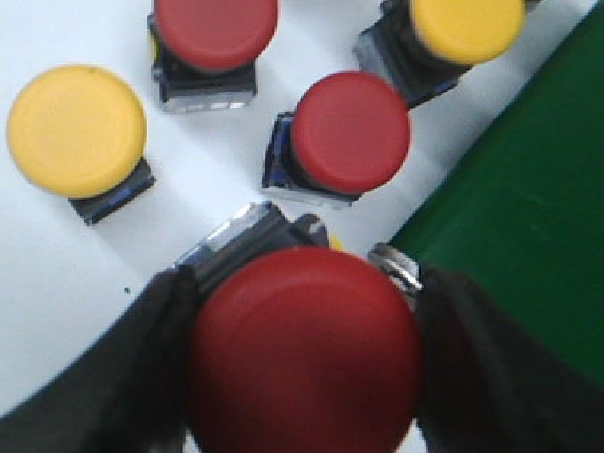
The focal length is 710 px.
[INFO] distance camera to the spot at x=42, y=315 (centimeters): 26.8
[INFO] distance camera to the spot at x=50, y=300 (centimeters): 26.9
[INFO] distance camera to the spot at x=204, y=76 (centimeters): 24.9
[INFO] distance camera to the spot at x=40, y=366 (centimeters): 26.7
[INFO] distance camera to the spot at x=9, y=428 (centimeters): 7.6
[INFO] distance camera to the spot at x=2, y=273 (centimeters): 26.7
